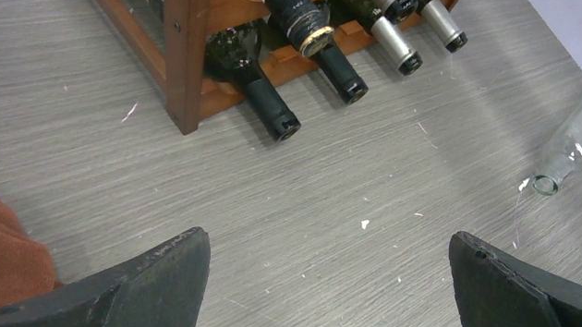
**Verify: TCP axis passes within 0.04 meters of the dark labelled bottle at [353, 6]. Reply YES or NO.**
NO

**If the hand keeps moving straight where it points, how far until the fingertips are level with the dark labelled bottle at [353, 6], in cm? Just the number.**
37.4

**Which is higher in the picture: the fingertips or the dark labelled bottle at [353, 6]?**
the dark labelled bottle at [353, 6]

